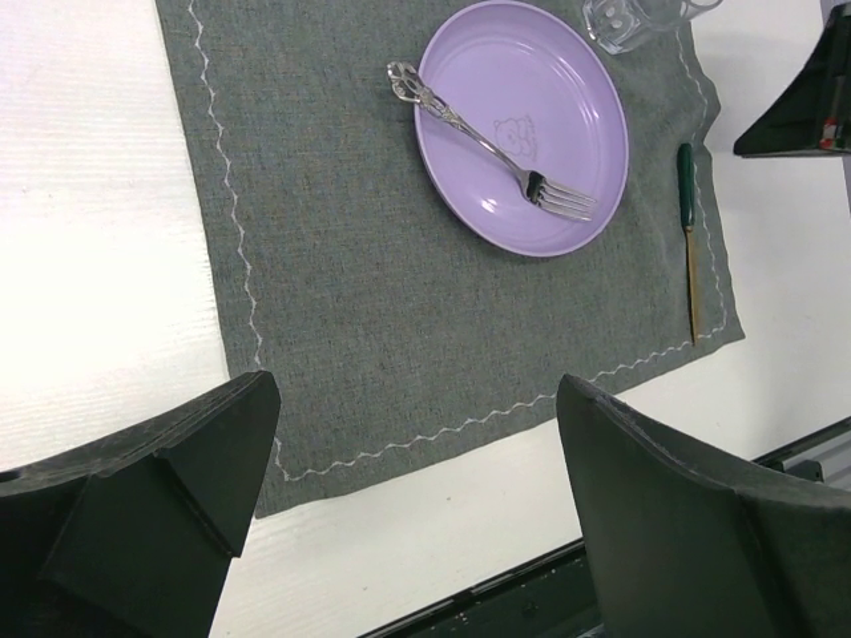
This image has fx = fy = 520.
I want to know the distance between the gripper fingertips and the plate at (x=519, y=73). Answer: approx. 0.361m
